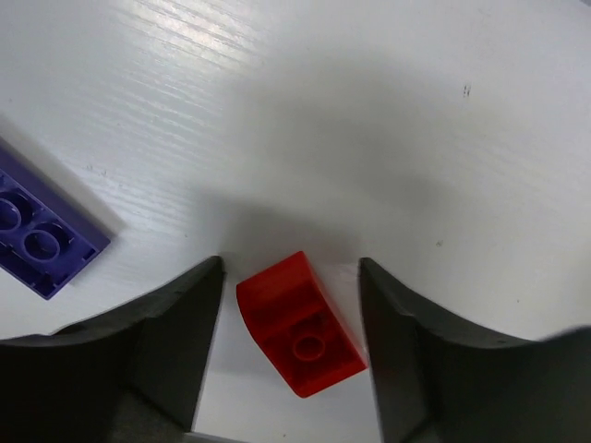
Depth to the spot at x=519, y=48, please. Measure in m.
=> 0.130 meters
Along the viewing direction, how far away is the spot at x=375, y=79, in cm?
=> 13.0 centimeters
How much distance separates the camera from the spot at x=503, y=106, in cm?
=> 13.7 centimeters
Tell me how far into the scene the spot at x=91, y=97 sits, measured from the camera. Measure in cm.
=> 12.4 centimeters
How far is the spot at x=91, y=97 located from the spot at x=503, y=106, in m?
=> 0.150 meters
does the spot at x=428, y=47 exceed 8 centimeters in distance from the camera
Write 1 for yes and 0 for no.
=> 1
